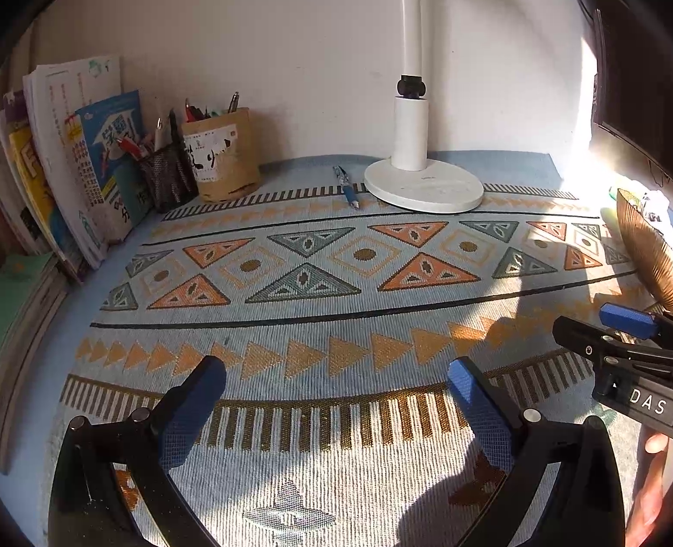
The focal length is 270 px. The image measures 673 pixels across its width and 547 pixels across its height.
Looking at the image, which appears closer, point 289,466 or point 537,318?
point 289,466

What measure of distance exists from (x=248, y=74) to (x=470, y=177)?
347 millimetres

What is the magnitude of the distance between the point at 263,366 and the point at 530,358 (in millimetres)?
175

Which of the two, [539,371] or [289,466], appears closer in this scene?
[289,466]

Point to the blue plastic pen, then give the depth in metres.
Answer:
[348,188], 0.310 metres

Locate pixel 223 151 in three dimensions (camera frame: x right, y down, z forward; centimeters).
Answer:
(-14.0, -15.2, 28.5)

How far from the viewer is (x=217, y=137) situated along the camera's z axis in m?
0.271

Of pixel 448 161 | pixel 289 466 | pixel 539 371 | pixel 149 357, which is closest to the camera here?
pixel 289 466

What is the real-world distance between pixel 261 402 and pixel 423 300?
0.128 metres

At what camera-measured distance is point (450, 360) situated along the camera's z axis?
145 mm

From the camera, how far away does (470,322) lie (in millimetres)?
165

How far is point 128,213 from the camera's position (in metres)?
0.301

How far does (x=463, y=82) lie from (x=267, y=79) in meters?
0.298

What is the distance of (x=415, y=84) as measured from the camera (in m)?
0.258

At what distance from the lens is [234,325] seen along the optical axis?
0.176m

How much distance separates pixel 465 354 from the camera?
0.147m

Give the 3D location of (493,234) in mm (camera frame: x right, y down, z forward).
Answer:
(164, -41, 241)

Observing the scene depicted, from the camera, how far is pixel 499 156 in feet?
1.222
